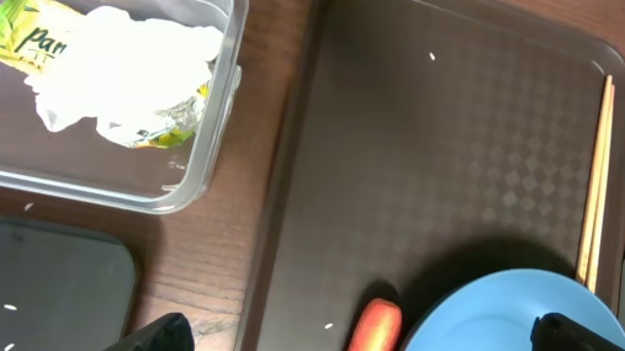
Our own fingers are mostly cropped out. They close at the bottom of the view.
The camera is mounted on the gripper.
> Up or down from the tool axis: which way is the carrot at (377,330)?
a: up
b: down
b
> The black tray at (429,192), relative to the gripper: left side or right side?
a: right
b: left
a
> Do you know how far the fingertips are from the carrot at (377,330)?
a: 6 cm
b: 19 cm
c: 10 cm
b
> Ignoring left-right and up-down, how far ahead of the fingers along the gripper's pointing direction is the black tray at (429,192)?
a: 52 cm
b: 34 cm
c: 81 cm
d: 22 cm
d
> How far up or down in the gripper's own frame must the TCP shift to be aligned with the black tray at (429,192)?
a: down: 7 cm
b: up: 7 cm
a
